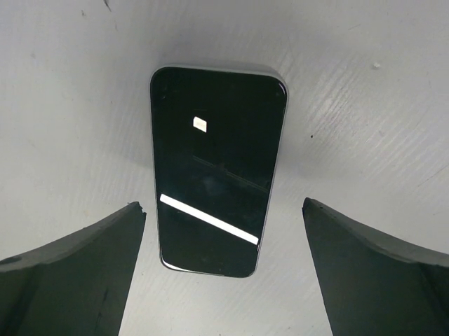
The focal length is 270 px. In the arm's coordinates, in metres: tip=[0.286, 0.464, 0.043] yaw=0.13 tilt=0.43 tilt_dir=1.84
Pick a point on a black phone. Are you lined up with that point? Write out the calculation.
Black phone: pixel (217, 168)
Spot straight below the gripper: (225, 185)
Gap right in the picture ≈ -0.005 m
Gap up in the picture ≈ 0.011 m
Picture right, in the arm's axes = (cos(yaw), sin(yaw)) = (cos(0.13), sin(0.13)) = (0.992, 0.130)
Picture up, in the arm's axes = (-sin(yaw), cos(yaw)) = (-0.130, 0.992)
Move = gap right × picture right + gap up × picture up = -0.005 × (0.992, 0.130) + 0.011 × (-0.130, 0.992) = (-0.006, 0.010) m
Goal = tip + move = (0.286, 0.464) + (-0.006, 0.010) = (0.280, 0.474) m
Distance to move = √((-0.006)² + 0.010²) = 0.012 m
Lined up (within 0.02 m)? 0.012 < 0.02, so yes
